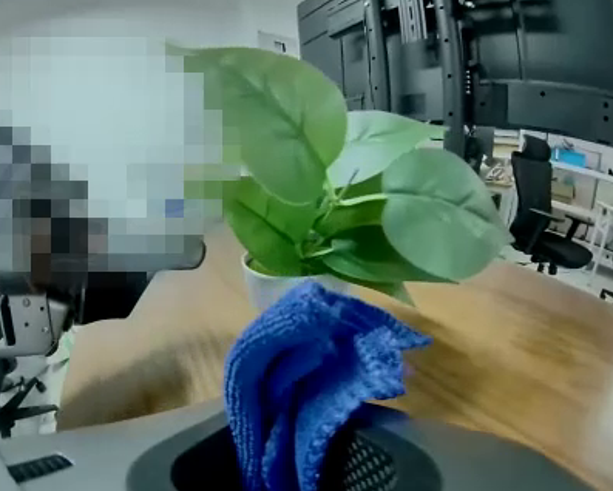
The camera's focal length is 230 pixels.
Give a pixel on the bunched blue cloth, and its distance along the optical axis in millimetres.
(x=306, y=389), 74 mm
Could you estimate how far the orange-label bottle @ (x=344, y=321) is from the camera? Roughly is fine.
Orange-label bottle not found.
